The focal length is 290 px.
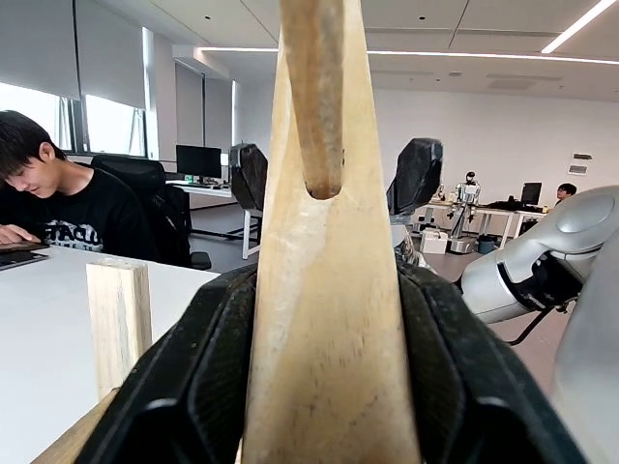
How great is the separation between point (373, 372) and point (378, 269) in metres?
0.024

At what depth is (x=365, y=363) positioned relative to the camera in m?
0.065

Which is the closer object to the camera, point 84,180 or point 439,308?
point 439,308

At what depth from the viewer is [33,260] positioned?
0.761 m

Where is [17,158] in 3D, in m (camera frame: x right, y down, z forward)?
(-0.798, -0.246, 0.770)

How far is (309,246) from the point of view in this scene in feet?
0.239

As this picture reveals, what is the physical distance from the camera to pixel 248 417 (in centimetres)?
6.4

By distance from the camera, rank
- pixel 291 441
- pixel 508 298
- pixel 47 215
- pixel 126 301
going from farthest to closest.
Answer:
pixel 47 215, pixel 508 298, pixel 126 301, pixel 291 441

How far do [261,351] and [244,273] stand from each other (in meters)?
0.022

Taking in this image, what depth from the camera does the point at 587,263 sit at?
0.281 metres

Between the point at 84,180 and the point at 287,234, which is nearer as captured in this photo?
the point at 287,234

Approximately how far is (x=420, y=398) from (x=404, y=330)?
0.047 ft

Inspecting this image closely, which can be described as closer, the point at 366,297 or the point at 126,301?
the point at 366,297

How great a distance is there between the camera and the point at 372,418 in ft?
0.202

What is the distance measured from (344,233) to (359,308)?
0.019 meters

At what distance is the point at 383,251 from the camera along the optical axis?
0.074 metres

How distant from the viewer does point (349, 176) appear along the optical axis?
77 millimetres

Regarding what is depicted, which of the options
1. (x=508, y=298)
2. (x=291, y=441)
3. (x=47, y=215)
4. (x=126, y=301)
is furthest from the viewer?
(x=47, y=215)

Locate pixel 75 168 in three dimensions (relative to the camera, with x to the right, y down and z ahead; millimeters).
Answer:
(-721, -243, 874)

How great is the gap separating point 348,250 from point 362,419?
0.121ft

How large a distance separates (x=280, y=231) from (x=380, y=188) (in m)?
0.030

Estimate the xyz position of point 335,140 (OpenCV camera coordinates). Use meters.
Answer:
(0.004, -0.024, 0.063)

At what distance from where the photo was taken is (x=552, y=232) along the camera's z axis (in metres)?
0.300
